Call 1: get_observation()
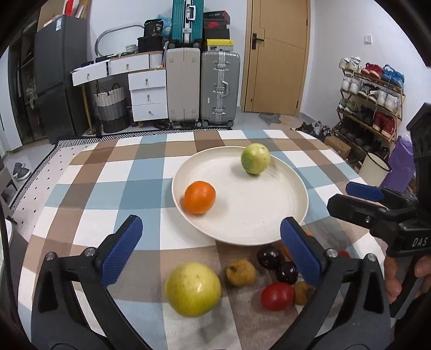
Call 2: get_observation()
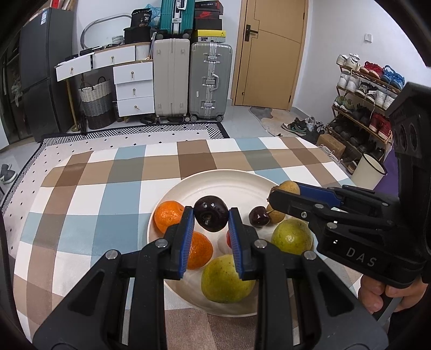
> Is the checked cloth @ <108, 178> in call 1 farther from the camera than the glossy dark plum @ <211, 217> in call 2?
Yes
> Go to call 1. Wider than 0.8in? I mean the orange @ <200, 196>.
Yes
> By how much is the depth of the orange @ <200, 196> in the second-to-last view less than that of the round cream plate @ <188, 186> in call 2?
1.6in
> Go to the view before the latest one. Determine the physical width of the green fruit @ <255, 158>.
2.3in
